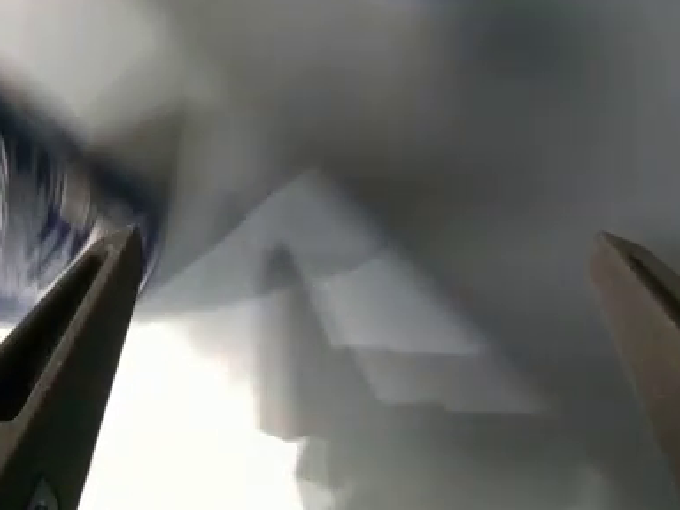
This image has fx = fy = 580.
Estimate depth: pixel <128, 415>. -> Relative to the camera, pixel <128, 415> sits at a depth of 20.0 cm.
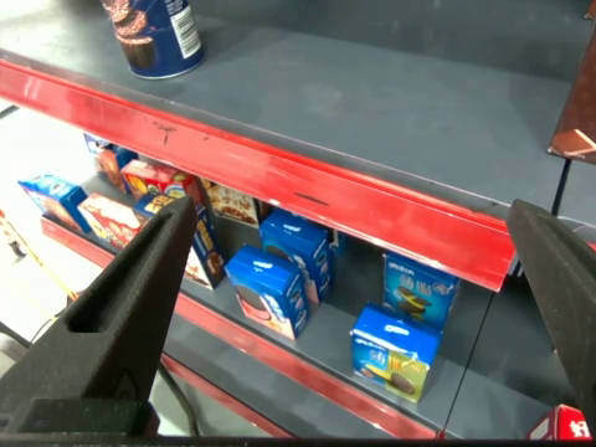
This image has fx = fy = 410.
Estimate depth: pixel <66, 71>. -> Relative to the camera, pixel <66, 71> sits at a depth of 38.9 cm.
